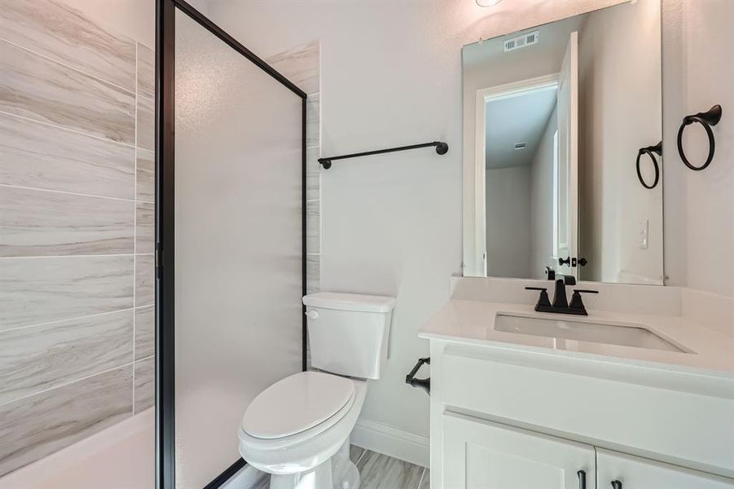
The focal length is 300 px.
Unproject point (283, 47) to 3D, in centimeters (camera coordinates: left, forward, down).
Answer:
(49, 175, -116)

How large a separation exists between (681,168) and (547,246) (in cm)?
46

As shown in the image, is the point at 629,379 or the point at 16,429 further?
the point at 16,429

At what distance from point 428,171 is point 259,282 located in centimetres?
95

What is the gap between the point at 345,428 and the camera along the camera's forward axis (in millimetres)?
1056

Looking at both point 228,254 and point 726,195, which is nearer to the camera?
point 726,195

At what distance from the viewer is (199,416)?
1120 mm

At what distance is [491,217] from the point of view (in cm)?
127

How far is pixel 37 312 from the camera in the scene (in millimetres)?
1189

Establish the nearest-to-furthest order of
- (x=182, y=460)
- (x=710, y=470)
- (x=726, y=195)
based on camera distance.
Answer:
(x=710, y=470), (x=726, y=195), (x=182, y=460)

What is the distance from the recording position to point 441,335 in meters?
0.76

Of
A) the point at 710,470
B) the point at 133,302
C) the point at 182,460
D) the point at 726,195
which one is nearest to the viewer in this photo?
the point at 710,470

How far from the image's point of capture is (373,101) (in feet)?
4.94

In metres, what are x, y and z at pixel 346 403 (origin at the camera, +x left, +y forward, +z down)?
(0.08, 1.12, 0.60)

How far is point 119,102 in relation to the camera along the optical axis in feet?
4.75

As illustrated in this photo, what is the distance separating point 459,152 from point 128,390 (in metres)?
1.94

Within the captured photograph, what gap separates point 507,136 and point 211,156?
47.7 inches

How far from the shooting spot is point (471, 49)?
129 cm

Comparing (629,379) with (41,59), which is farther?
(41,59)

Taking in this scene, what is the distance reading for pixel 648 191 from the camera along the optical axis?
3.41 feet

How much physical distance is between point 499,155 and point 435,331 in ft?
2.81

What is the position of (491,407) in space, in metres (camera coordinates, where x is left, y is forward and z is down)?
(-0.30, 0.71, 0.39)

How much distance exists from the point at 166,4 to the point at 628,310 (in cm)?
186
